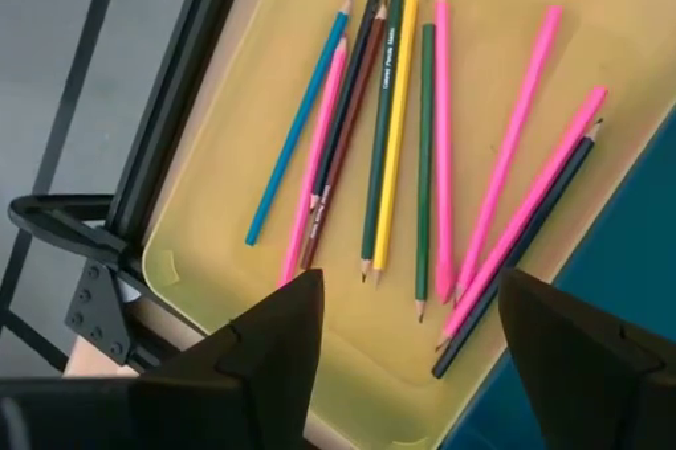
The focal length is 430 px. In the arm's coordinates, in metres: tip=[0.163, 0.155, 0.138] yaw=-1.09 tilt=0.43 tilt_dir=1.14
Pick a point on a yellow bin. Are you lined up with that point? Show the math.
Yellow bin: pixel (636, 53)
Going straight down, the gripper lands at: (461, 245)
Gap right in the picture ≈ 0.092 m
Gap up in the picture ≈ 0.102 m
Picture right, in the arm's axes = (cos(yaw), sin(yaw)) = (cos(-1.09), sin(-1.09)) = (0.462, -0.887)
Picture up, in the arm's axes = (-sin(yaw), cos(yaw)) = (0.887, 0.462)
Move = gap right × picture right + gap up × picture up = 0.092 × (0.462, -0.887) + 0.102 × (0.887, 0.462) = (0.133, -0.034) m
Goal = tip + move = (0.163, 0.155) + (0.133, -0.034) = (0.296, 0.121) m
Length of the move = √(0.133² + (-0.034)²) = 0.137 m
Lined up (within 0.02 m)? 0.137 ≥ 0.02, so no
